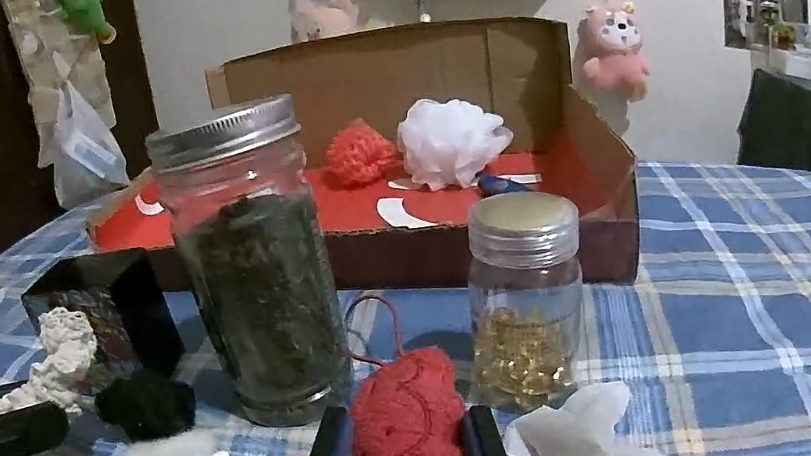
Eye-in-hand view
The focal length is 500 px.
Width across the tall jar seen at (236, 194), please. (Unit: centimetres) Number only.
5.2
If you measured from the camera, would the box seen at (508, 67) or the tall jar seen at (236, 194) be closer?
tall jar
